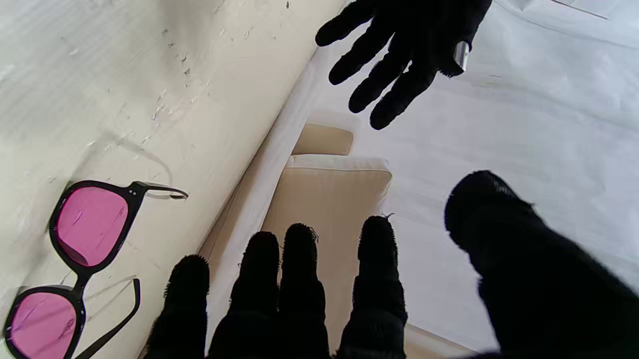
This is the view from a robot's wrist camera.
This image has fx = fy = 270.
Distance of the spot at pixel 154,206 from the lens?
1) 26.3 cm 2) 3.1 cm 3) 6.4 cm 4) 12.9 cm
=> 1
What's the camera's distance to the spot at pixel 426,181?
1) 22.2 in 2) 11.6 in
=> 1
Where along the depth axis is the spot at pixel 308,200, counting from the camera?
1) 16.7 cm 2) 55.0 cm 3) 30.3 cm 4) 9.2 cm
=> 2
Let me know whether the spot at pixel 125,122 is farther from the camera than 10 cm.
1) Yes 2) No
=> 1
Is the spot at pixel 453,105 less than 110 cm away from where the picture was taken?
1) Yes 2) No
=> 1
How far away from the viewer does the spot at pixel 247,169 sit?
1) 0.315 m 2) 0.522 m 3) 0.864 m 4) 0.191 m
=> 2
